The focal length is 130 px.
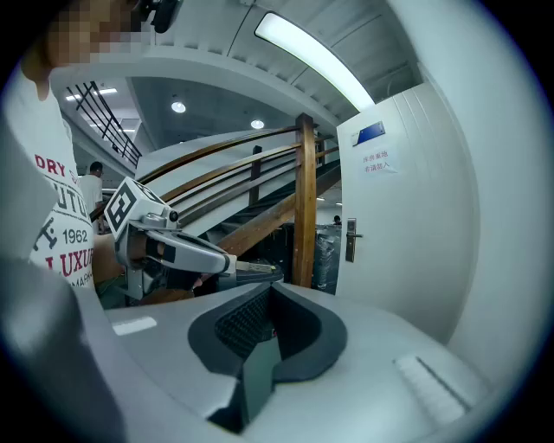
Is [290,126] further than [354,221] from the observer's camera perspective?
Yes

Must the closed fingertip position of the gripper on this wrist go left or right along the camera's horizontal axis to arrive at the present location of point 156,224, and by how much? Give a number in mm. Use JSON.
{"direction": "left", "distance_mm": 161}

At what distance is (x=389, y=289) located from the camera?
628mm

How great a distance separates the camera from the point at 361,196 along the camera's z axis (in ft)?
2.866

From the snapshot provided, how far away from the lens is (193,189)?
6.605 ft

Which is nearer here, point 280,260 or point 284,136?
point 280,260

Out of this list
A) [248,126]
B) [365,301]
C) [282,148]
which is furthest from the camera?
[248,126]

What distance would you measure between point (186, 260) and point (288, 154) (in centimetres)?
324.0

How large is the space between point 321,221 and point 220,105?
162.29 inches

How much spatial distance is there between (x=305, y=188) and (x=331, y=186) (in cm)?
66.5

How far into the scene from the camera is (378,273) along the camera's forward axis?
71.8cm

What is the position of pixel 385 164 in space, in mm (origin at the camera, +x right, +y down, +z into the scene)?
(734, -376, 690)

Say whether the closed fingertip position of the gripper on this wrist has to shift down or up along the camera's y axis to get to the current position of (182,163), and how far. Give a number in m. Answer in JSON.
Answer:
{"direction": "up", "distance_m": 0.455}

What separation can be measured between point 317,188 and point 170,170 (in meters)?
1.478

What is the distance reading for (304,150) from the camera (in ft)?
4.091

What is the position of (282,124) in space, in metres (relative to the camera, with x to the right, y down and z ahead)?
(0.145, -2.211, 2.598)

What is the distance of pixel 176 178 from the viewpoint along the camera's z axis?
1.958m

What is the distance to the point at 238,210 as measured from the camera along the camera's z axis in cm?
243.0

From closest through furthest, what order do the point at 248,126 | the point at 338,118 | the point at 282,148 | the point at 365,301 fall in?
the point at 365,301 → the point at 282,148 → the point at 338,118 → the point at 248,126

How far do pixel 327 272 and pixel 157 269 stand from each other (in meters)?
1.839

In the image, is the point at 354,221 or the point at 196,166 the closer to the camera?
the point at 354,221

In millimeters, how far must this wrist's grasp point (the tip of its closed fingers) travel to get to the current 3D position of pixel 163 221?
178

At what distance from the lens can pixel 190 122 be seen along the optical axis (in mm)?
1874

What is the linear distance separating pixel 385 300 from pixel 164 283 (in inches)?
43.41

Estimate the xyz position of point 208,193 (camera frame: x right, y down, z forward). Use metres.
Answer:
(-1.205, -0.484, 2.142)

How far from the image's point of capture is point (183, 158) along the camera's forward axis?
0.749 m

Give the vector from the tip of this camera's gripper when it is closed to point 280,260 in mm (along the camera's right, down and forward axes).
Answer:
(60, 519, 1704)
